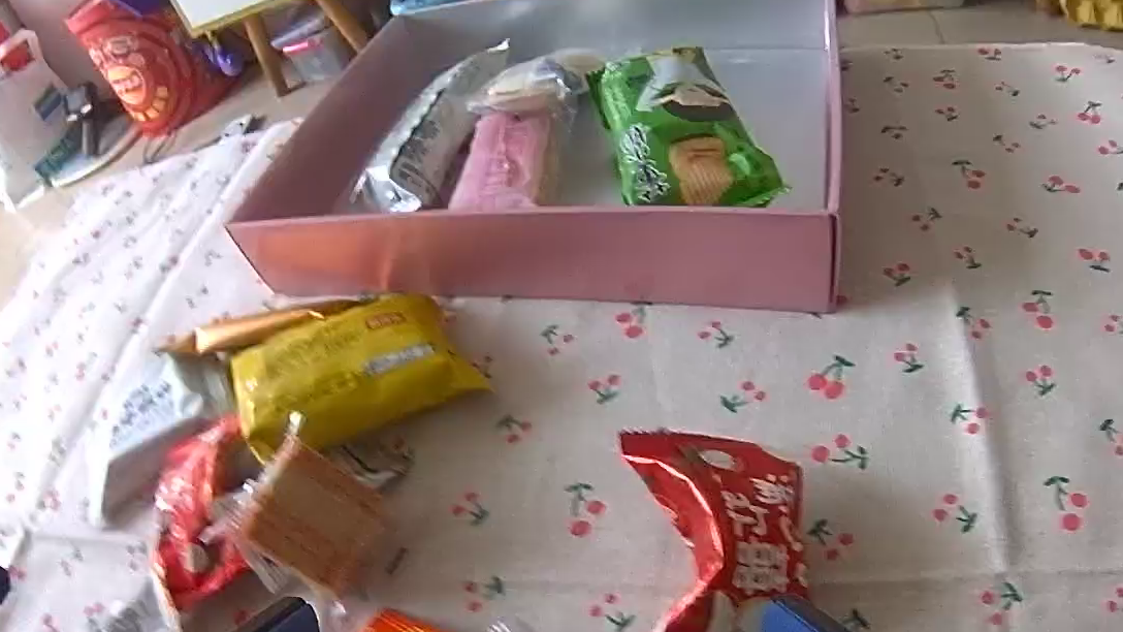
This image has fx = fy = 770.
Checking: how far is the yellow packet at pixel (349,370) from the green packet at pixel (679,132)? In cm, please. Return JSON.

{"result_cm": 14.7}

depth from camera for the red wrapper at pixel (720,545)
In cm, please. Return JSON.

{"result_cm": 18.2}

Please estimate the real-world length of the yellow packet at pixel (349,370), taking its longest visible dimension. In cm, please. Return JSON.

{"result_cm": 7.9}

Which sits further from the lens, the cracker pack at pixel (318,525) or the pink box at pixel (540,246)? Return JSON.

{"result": "pink box"}

